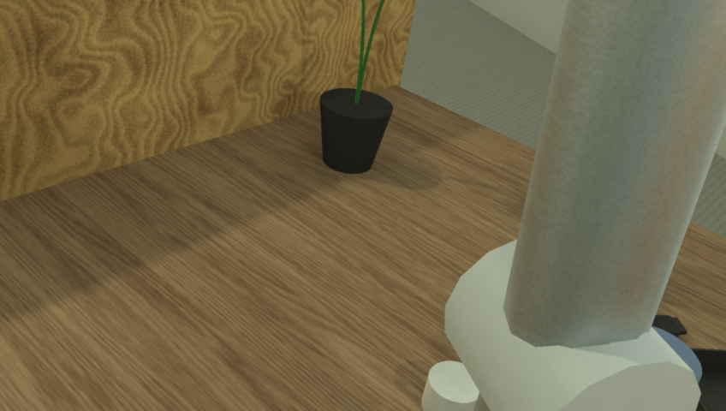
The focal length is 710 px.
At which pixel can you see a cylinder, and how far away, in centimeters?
[449,389], 54.2 centimeters

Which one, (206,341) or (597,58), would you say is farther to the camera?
(206,341)

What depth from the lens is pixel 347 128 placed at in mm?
826

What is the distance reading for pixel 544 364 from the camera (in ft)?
1.05

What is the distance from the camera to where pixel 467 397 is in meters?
0.54

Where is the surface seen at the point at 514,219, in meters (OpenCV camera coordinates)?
(0.176, 0.016, 0.833)

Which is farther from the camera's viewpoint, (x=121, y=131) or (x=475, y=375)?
(x=121, y=131)

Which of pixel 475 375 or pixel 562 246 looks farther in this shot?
pixel 475 375

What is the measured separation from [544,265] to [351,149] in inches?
21.70

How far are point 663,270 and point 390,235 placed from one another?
47.3cm

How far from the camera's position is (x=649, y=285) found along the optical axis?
0.30 meters

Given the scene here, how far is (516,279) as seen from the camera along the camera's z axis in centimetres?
33.2

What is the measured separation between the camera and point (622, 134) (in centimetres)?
26.2

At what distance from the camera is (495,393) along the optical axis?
0.34 metres

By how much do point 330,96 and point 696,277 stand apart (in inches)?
18.19

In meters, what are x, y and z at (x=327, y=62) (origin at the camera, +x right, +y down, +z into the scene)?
(-0.049, -0.198, 0.993)

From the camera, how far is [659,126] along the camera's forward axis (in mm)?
257

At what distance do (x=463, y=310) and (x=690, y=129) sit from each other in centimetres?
15.6
